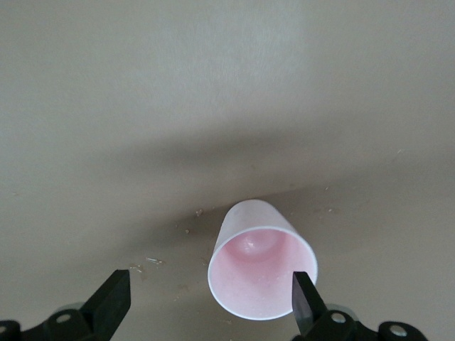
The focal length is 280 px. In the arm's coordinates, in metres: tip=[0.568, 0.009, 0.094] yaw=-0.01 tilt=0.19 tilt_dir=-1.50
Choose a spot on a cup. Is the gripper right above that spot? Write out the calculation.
Cup: at (259, 250)
Where the gripper would land: (214, 248)
Error right in the image ≈ 0.040 m
Error up in the image ≈ -0.043 m
Image right, in the arm's axes = (cos(yaw), sin(yaw)) = (cos(-0.01), sin(-0.01)) = (1.000, -0.010)
Image up, in the arm's axes = (-sin(yaw), cos(yaw)) = (0.010, 1.000)
Move = error right · image right + error up · image up = 0.040 · (1.000, -0.010) + (-0.043) · (0.010, 1.000) = (0.040, -0.043) m
New position = tip + move = (0.568, 0.009) + (0.040, -0.043) = (0.608, -0.034) m
Distance to move = √(0.040² + (-0.043)²) = 0.059 m
Lined up (within 0.02 m)? 0.059 ≥ 0.02, so no
